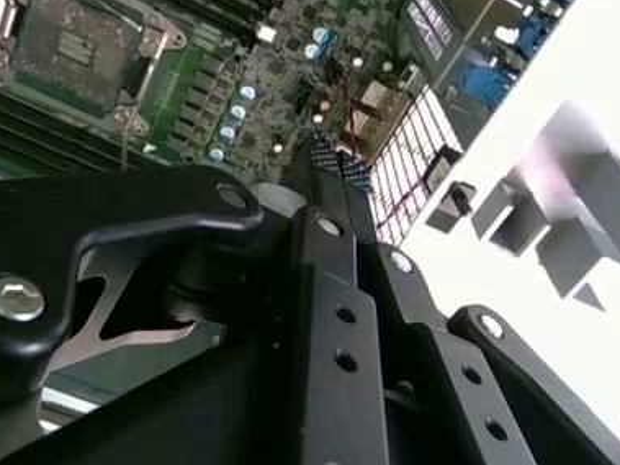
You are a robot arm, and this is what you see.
**What's the distance from my viewpoint to the spot at column 509, row 280? (Unit: inches) Return JSON.**
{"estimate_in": 17.7}

**Relative to the camera, is the spot at column 615, row 275 farther off than the spot at column 417, row 38? Return JSON.**
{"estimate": true}

**Depth comparison between the spot at column 607, row 444 and the spot at column 419, row 189: which is farther? Return JSON.**
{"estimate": "spot at column 419, row 189"}

**nearer the camera? the spot at column 579, row 416 or the spot at column 589, row 41
Return JSON.**
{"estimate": "spot at column 579, row 416"}

